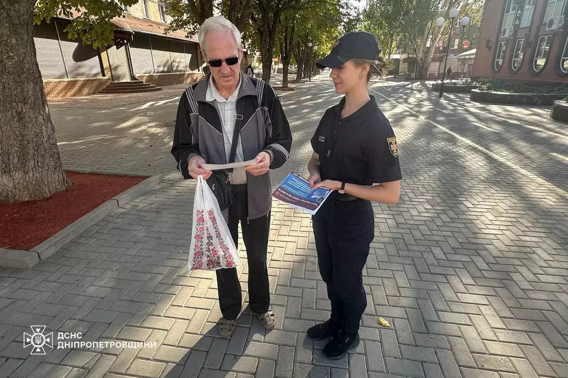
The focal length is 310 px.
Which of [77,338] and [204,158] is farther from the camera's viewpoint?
[77,338]

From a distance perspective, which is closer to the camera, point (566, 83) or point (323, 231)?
point (323, 231)

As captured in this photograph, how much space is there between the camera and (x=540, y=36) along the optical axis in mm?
19891

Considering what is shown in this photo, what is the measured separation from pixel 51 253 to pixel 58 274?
1.60ft

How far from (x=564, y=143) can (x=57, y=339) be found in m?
11.6

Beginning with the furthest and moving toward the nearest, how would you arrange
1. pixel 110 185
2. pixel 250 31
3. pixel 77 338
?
pixel 250 31 > pixel 110 185 > pixel 77 338

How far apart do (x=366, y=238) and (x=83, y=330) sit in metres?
2.53

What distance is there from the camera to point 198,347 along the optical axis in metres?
2.50

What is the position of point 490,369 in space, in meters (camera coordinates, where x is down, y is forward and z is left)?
(1.36, 2.30, -1.56)

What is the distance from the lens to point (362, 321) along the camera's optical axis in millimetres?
2746

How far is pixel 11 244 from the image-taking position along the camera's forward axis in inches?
144

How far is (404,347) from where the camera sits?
2486mm

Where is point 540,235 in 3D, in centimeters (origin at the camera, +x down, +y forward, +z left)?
(62, 409, -345)

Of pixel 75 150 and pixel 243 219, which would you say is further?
pixel 75 150

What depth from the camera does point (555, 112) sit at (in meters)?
11.5

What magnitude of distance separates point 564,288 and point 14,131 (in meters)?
7.07

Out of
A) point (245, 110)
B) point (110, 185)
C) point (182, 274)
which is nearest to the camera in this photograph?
point (245, 110)

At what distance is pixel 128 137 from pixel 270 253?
7.79 m

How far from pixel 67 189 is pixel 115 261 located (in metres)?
2.37

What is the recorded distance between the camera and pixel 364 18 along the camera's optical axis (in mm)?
38656

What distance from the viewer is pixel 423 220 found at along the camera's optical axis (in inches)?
178

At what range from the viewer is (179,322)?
2.73 metres

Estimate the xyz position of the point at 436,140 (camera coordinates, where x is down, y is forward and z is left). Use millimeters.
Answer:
(-1442, 9070, -4538)
